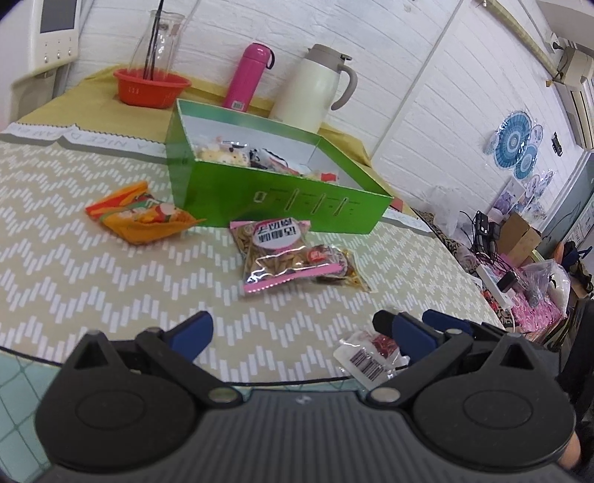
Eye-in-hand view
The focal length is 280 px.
### How far into the scene is the spot at pixel (279, 83), counting from the camera, in m? No need to be exact. Return JSON.
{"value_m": 0.64}

### How far into the scene is the spot at pixel (454, 350), counting from the camera, in m? No need to be exact. Return JSON.
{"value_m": 0.08}

### How far into the scene is the spot at pixel (524, 350), counting from the camera, in m? No need to be exact. Return JSON.
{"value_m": 0.07}

